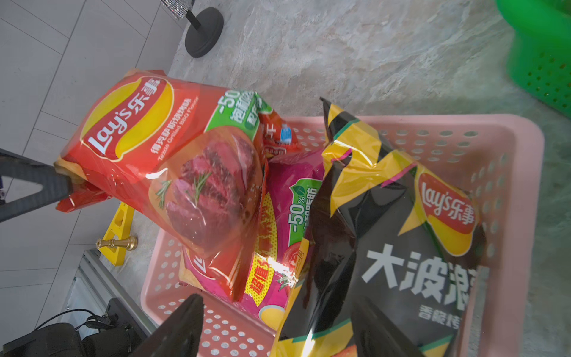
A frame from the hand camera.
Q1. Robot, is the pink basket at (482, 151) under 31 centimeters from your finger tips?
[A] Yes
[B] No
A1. [A] Yes

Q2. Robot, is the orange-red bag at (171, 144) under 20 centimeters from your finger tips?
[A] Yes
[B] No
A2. [A] Yes

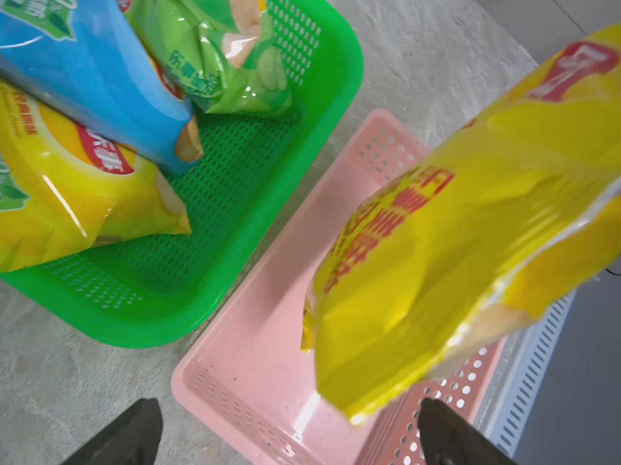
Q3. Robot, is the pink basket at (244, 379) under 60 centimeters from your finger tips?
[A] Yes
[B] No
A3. [A] Yes

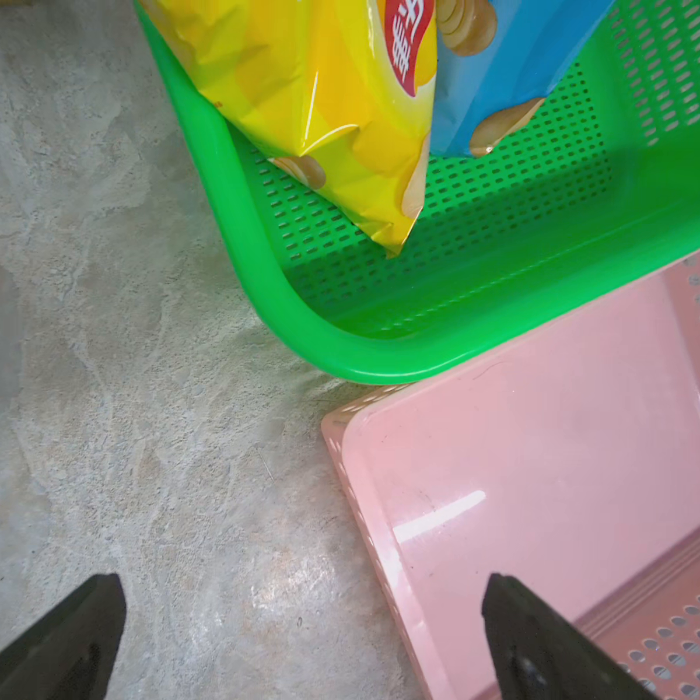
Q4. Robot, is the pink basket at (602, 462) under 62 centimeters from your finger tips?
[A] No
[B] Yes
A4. [B] Yes

